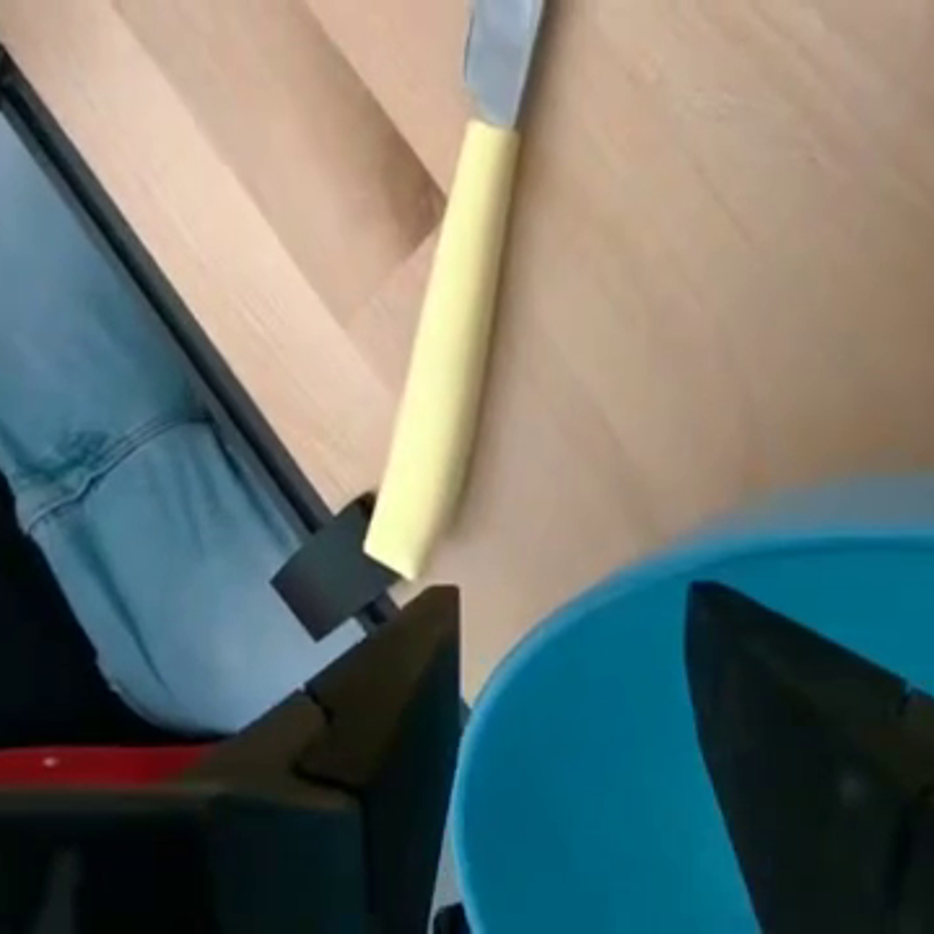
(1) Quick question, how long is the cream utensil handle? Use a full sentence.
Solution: The actual length of the cream utensil handle is close to 11.2 centimetres.
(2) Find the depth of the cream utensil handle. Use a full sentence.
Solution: The estimated depth of the cream utensil handle from the camera is 20.1 centimetres.
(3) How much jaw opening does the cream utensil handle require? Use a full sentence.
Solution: For the cream utensil handle, the width is 1.7 centimetres.
